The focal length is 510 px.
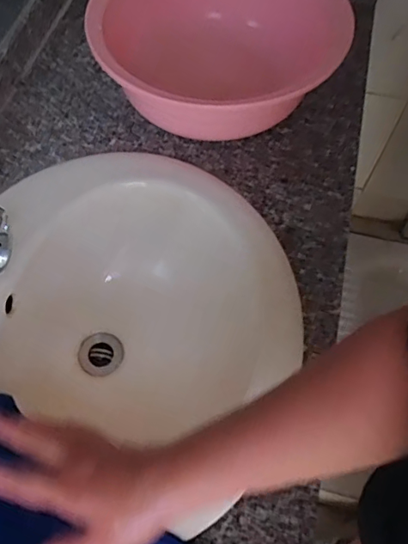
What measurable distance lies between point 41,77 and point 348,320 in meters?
0.86

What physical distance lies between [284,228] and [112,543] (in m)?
0.42

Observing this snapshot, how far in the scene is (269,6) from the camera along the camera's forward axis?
0.75 m

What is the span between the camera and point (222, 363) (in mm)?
658

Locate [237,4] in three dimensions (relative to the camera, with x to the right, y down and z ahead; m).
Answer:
(0.050, -0.411, 0.768)

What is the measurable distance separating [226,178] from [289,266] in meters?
0.15

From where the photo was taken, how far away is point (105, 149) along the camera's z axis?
0.70 metres

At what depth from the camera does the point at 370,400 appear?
0.39 m

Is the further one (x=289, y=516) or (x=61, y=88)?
(x=61, y=88)

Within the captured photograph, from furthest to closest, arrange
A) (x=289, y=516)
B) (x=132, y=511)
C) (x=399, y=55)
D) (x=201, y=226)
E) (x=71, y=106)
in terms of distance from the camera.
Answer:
1. (x=399, y=55)
2. (x=71, y=106)
3. (x=201, y=226)
4. (x=289, y=516)
5. (x=132, y=511)

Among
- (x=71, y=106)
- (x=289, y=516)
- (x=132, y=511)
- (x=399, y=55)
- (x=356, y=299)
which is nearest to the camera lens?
(x=132, y=511)

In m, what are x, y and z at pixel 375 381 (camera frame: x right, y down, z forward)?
(0.124, 0.079, 0.388)

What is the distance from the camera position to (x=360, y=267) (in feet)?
4.42

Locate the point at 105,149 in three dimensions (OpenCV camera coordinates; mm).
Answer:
(-139, -172, 697)

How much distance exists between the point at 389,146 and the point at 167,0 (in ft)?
2.25

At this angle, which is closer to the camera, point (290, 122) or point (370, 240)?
point (290, 122)

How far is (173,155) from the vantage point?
69.7cm

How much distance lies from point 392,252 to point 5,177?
1022 millimetres

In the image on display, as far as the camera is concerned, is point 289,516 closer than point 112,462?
No

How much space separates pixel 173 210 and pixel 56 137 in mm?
210

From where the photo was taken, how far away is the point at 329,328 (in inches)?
23.30

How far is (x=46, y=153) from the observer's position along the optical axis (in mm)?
685

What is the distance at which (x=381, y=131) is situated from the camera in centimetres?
116.8
